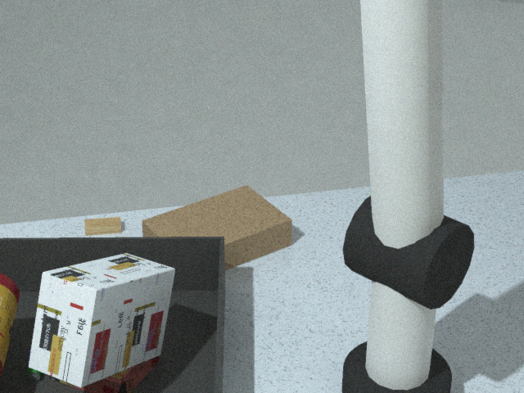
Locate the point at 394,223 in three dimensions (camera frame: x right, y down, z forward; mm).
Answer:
(114, 23, 862)

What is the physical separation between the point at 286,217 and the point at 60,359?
1.332 feet

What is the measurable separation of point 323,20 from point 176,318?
287.8 centimetres

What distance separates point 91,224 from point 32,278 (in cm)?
13.7

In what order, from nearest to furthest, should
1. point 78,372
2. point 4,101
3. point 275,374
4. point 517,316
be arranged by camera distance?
point 78,372 < point 275,374 < point 517,316 < point 4,101

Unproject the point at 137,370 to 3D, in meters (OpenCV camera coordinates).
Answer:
(-0.126, 0.176, 1.007)

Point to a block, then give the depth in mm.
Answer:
(102, 226), 1255 mm

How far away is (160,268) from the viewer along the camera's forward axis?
98.7cm

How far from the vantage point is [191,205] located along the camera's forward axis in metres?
1.248

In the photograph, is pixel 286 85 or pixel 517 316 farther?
pixel 286 85

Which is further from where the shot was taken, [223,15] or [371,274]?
[223,15]

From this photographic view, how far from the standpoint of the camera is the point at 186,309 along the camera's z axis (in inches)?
44.23

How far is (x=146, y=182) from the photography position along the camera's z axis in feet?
9.144

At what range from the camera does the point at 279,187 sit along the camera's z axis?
108.99 inches

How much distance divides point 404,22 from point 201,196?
2011mm

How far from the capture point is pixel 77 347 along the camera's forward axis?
0.890 metres

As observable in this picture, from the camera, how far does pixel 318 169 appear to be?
9.354 ft

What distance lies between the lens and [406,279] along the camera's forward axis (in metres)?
0.875
